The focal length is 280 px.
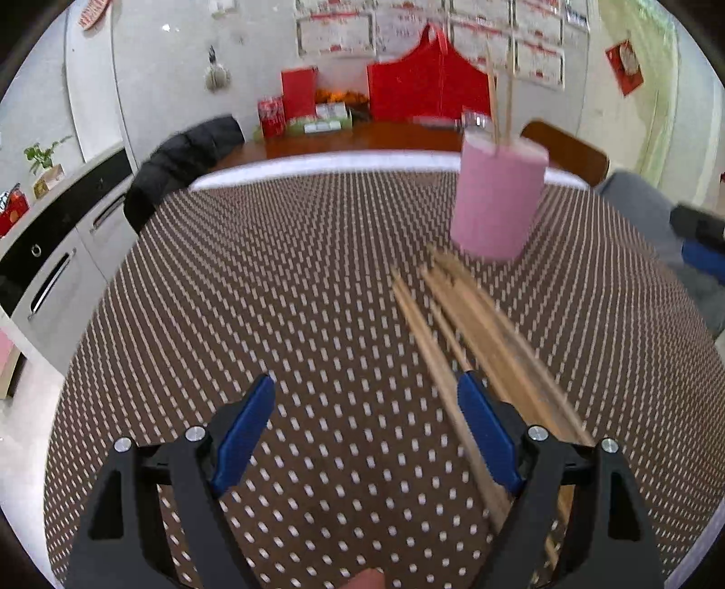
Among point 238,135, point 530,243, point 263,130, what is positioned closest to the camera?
point 530,243

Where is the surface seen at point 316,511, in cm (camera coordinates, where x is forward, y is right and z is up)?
(11.7, -2.6, -11.1)

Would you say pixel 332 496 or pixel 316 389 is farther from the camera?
pixel 316 389

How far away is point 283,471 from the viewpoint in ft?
0.434

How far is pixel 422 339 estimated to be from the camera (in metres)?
0.191

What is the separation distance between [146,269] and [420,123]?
2.620 ft

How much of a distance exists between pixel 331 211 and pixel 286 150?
32.9cm

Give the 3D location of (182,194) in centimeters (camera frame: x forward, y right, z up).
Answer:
(38.3, -31.7, 19.0)

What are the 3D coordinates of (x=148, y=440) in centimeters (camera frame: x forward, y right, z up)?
(13.3, -15.2, -9.6)

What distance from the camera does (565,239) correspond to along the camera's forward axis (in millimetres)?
281

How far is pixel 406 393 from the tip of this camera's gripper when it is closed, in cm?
5.0

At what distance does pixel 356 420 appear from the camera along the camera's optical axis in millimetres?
154

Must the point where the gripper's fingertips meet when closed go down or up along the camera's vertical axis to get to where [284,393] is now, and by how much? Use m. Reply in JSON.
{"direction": "down", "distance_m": 0.022}

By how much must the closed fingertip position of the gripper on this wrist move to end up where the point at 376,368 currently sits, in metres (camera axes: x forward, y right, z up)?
(0.048, 0.008, -0.008)

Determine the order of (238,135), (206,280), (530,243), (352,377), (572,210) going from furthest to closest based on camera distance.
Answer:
1. (238,135)
2. (572,210)
3. (530,243)
4. (206,280)
5. (352,377)

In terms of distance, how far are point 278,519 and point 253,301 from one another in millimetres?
167

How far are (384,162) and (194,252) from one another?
1.074 ft

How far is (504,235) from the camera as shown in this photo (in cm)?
22.7

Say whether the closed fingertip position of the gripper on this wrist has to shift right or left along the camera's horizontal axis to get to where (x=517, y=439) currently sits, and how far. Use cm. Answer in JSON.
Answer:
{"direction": "right", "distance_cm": 4.6}

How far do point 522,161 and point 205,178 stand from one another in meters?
0.527

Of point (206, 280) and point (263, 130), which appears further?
point (263, 130)

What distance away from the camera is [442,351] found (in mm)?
185

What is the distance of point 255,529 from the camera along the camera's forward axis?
0.349 feet

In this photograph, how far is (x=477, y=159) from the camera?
19.4 centimetres

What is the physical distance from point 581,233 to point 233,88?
1.137m

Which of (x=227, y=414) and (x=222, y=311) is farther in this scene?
(x=222, y=311)

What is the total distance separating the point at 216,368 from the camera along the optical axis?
177 millimetres
